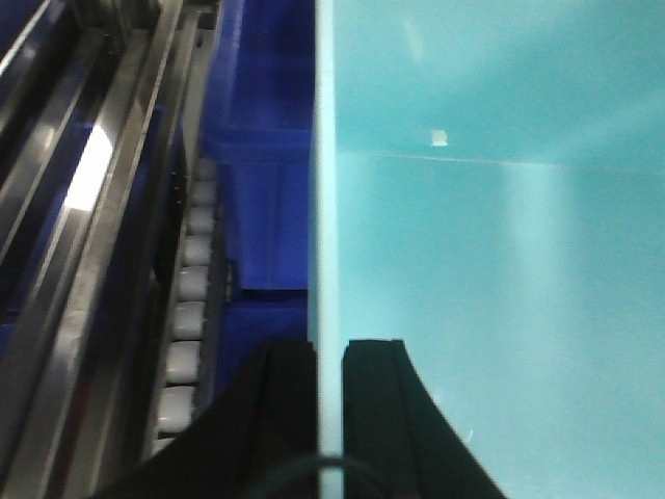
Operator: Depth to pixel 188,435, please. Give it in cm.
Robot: Approximately 7.7 centimetres.
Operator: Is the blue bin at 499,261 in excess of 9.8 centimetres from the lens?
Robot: Yes.
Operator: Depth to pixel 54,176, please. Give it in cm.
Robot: Approximately 48.4 centimetres.
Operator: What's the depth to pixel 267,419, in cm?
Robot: Approximately 8.5 centimetres.
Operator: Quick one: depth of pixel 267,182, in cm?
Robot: Approximately 34.0 centimetres.
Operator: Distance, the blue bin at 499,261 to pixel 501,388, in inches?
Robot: Approximately 2.1 inches.
